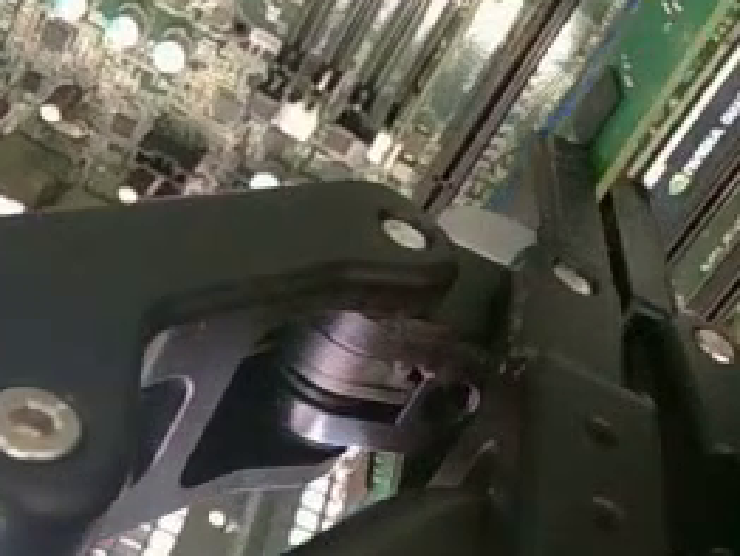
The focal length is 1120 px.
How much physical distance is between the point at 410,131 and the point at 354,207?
17.6 cm

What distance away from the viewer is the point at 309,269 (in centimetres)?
10.7

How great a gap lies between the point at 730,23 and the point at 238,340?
13.2 cm

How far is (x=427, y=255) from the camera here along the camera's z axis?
4.67 inches

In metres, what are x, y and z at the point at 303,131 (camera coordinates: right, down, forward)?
(-0.016, -0.036, 0.277)

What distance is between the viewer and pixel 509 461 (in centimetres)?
9.0

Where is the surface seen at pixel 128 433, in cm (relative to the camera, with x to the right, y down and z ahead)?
(-1.7, 1.1, 8.0)

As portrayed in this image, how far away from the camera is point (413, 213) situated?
0.405 feet

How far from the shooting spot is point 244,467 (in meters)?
0.11

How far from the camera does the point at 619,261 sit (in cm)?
14.6

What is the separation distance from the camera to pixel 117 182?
313 mm

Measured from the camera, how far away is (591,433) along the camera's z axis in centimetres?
9.5

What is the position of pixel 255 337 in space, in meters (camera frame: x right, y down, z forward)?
(-0.010, 0.006, 0.107)

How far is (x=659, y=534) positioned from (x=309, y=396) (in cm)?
4.2

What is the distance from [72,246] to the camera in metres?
0.09

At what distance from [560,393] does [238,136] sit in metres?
0.21

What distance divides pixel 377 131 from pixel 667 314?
162 mm
